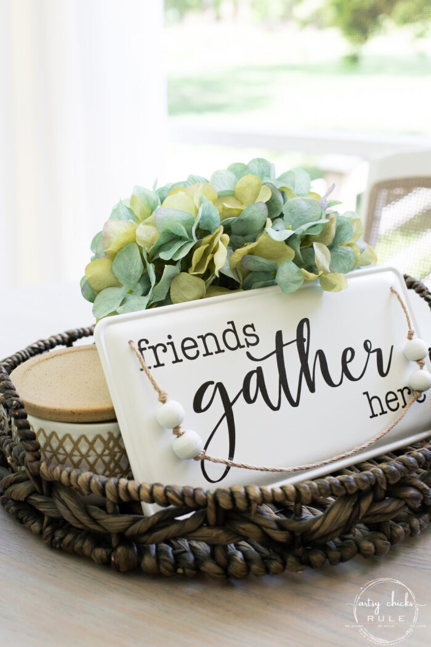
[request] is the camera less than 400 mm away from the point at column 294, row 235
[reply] nope
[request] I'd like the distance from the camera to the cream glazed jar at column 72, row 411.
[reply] 810 mm
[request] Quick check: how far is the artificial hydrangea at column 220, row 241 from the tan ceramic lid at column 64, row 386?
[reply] 204 mm
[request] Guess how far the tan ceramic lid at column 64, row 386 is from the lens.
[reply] 854 mm
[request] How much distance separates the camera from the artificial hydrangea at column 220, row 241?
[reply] 879 mm
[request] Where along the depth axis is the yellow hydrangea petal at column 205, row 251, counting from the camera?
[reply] 893 mm
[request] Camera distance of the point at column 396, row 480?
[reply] 782 mm
